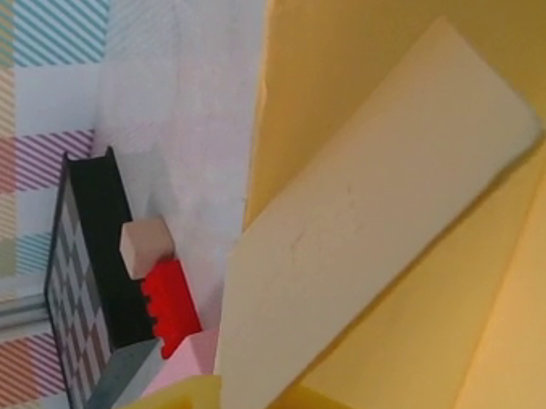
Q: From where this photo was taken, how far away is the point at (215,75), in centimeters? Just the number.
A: 34.4
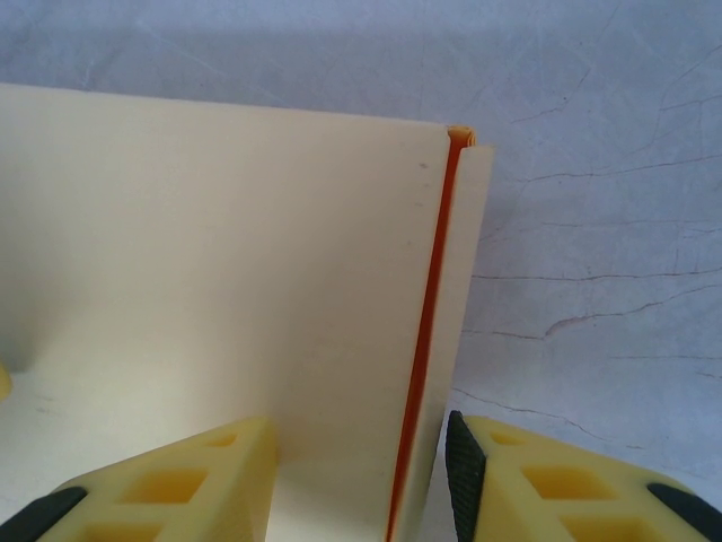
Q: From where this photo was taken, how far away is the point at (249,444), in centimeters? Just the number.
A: 7.7
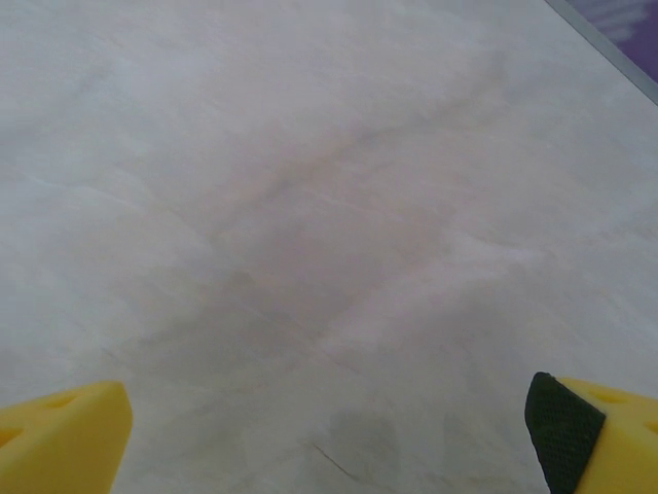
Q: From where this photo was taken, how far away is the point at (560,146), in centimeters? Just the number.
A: 17.9
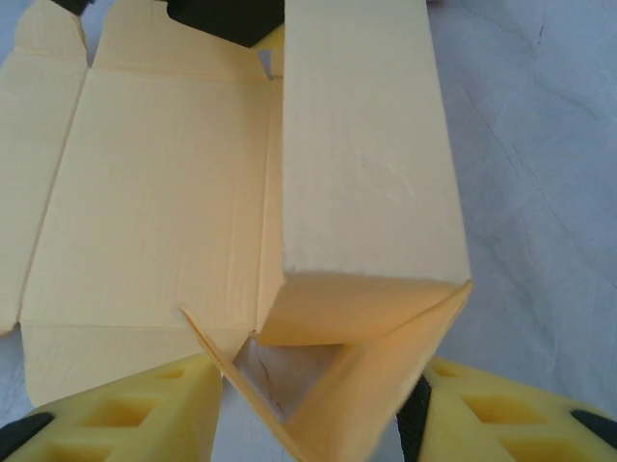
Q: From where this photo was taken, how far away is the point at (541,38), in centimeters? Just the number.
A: 23.7
